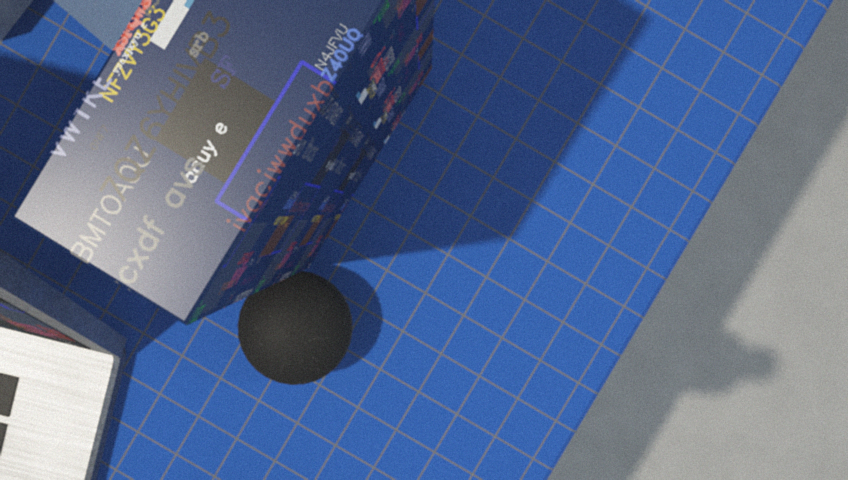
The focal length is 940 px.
Input: Which is the far one, the ball seen at x=295, y=329 or the box seen at x=227, y=142?
Output: ball
Input: What's the camera's distance to point x=317, y=365? Use cm. Round it.
Output: 34
Input: What is the distance between the camera and point x=538, y=225? Use cm. Round it.
Output: 38
Input: Estimate the real-world distance between the box seen at x=227, y=142 and the ball seen at x=295, y=329. Use cm. Round it.
Output: 16
Input: Find the real distance, not the image one, between point x=158, y=190 and point x=423, y=208. Use cm. Round it.
Output: 20
Input: Find the distance between point x=57, y=321 and the camera. Use cm. Round it.
Output: 29
Input: Find the distance between point x=158, y=190 and the camera. Use cm. Round it.
Output: 18
Input: Between point x=525, y=166 and point x=800, y=293, which is nearer the lens?
Output: point x=525, y=166
